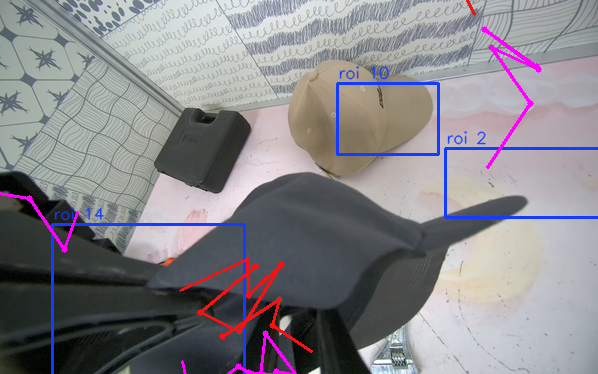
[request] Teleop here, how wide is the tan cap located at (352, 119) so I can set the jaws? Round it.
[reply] around 17 cm
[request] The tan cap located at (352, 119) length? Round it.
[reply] around 25 cm
